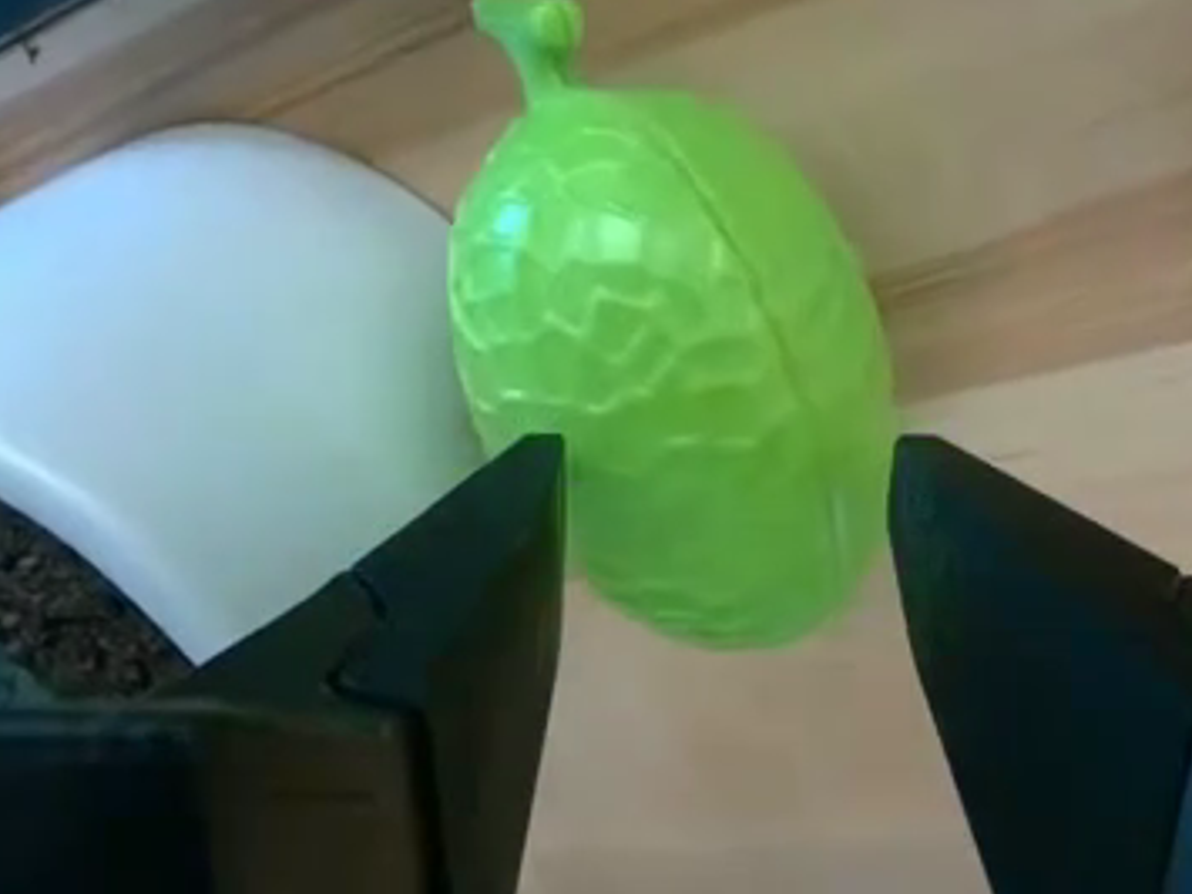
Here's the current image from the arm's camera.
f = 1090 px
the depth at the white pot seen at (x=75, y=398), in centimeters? 10.8 cm
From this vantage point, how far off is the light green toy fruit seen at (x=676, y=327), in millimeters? 111 mm
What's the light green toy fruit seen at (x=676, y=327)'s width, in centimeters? 4.8 cm
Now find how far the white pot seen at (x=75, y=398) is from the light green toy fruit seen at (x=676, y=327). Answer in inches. 2.4 in
